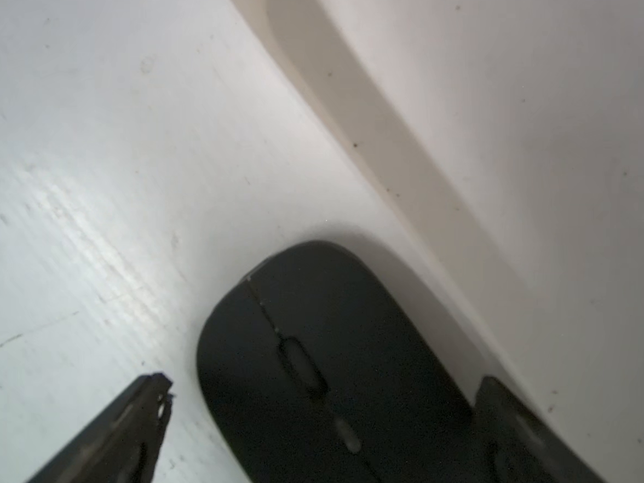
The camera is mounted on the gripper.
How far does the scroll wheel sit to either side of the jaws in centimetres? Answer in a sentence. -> The arm's lateral step to align the jaws with the scroll wheel is 0.4 centimetres to the left.
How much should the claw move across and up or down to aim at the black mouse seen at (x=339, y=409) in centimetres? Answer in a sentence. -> Along its own axes, the gripper should go toward the black mouse seen at (x=339, y=409) by 0.8 centimetres to the right and 0.4 centimetres down.
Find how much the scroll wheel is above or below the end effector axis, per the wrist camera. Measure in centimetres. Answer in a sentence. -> In the wrist camera image, the vertical offset of the scroll wheel from the gripper's pointing line is 0.7 centimetres up.
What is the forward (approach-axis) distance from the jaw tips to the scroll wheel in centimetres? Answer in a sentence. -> The remaining forward travel before the fingers are even with the scroll wheel is 0.5 centimetres.
